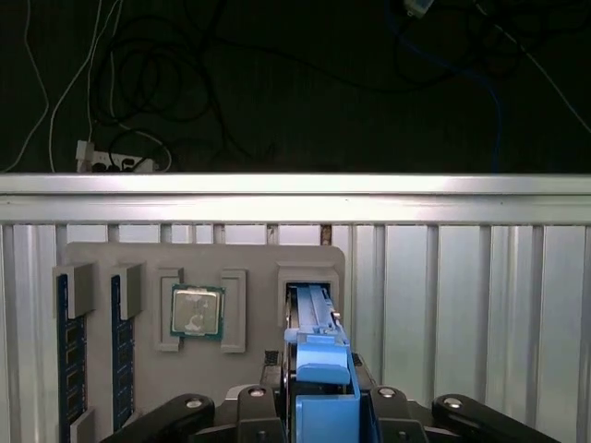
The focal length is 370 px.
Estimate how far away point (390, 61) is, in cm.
108.0
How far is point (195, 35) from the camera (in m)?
1.077
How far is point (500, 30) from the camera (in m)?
1.076
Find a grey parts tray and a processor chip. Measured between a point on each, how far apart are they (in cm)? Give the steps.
Grey parts tray: pixel (173, 365), depth ≈ 27.1 cm
Processor chip: pixel (196, 317), depth ≈ 25.7 cm
Gap in the image plane ≈ 4.5 cm
Depth gap = 27.1 - 25.7 = 1.4 cm
Distance = √(gap in the image plane² + depth gap²) = √(4.5² + 1.4²) = 4.7 cm
